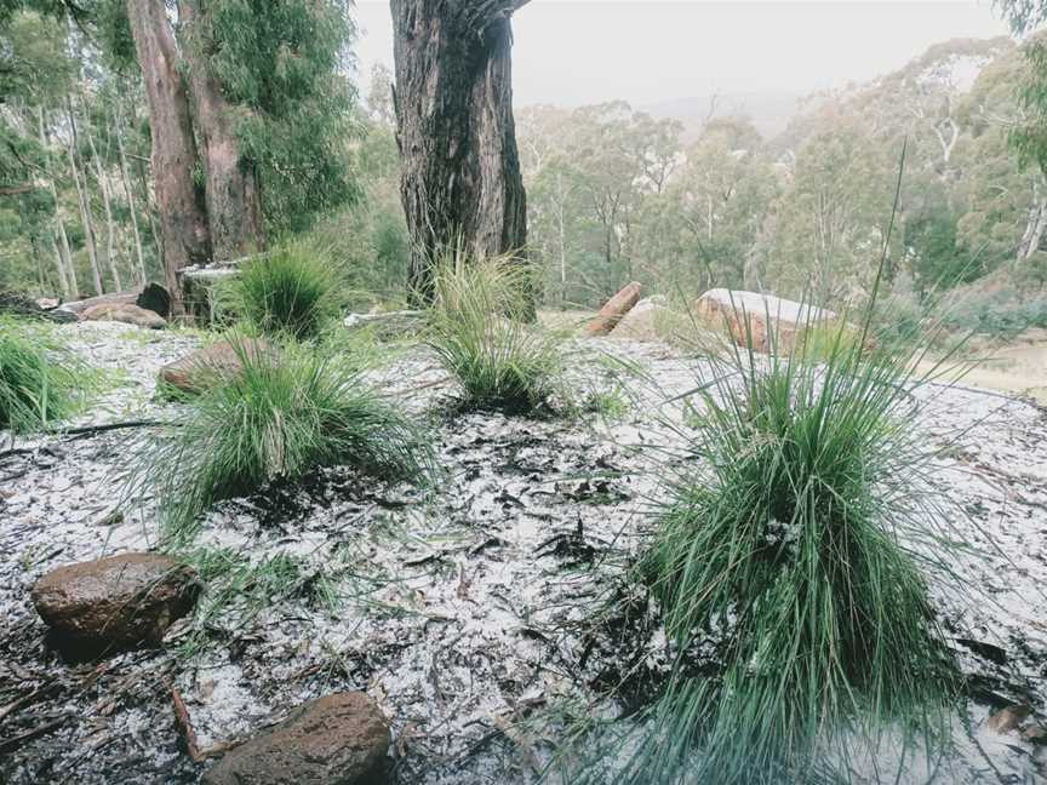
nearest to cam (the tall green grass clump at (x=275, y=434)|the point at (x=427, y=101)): tall green grass clump at (x=275, y=434)
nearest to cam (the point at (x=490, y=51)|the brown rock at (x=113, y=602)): brown rock at (x=113, y=602)
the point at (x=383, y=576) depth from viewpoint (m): 1.618
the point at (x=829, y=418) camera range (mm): 1465
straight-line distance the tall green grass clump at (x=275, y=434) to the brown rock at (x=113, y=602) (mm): 499
